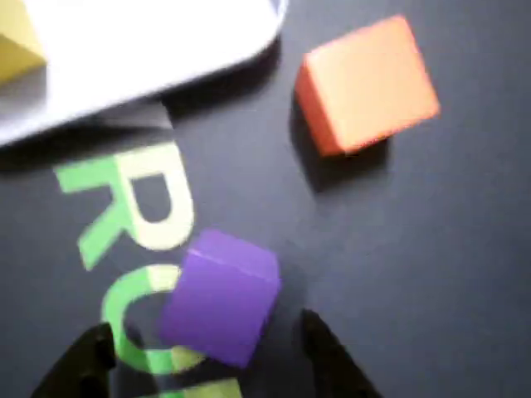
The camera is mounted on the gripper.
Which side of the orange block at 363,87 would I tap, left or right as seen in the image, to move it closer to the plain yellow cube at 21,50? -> right
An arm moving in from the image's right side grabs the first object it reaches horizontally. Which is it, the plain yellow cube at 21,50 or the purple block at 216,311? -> the purple block
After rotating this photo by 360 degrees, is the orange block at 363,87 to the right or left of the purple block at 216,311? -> right
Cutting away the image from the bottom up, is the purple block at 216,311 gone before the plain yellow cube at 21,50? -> yes
